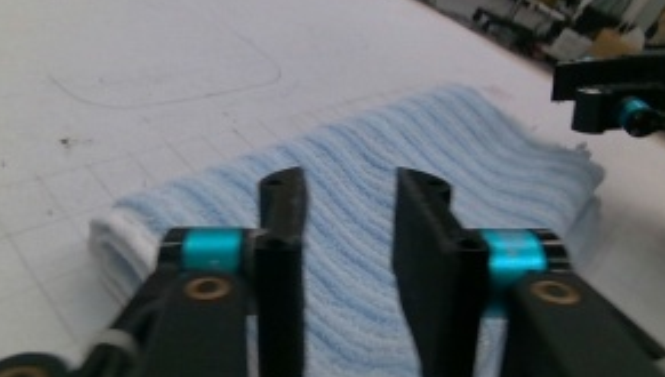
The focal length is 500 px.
Input: How far apart are the surface at (321, 147) and the surface at (165, 108) in real space, point to point?
[a] 8.7 centimeters [b] 17.4 centimeters
Output: [a] 8.7 centimeters
Input: How much is the distance from the surface at (531, 12) to the surface at (19, 307)?
[a] 414.3 centimeters [b] 272.5 centimeters
Output: [a] 414.3 centimeters
Input: What's the distance to the surface at (49, 337) from the camera position?
[a] 13.7 centimeters [b] 4.8 centimeters [c] 8.1 centimeters [d] 2.9 centimeters
Output: [a] 13.7 centimeters
Input: Camera distance of the surface at (321, 147)?
[a] 22.1 centimeters [b] 41.3 centimeters
Output: [a] 22.1 centimeters
Input: Judging from the image, how far is the surface at (14, 108) from the surface at (348, 78)?
[a] 45.3 centimeters [b] 21.8 centimeters [c] 94.1 centimeters [d] 195.5 centimeters
Output: [b] 21.8 centimeters
